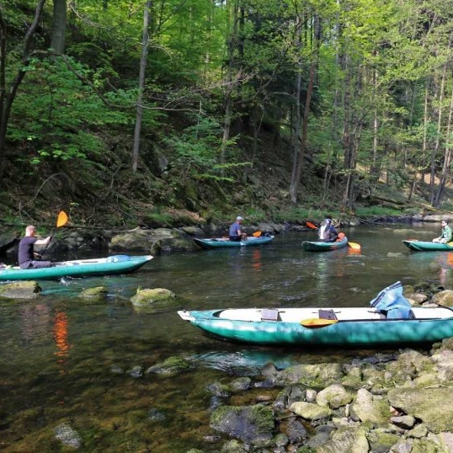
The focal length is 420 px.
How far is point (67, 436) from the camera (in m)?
3.96
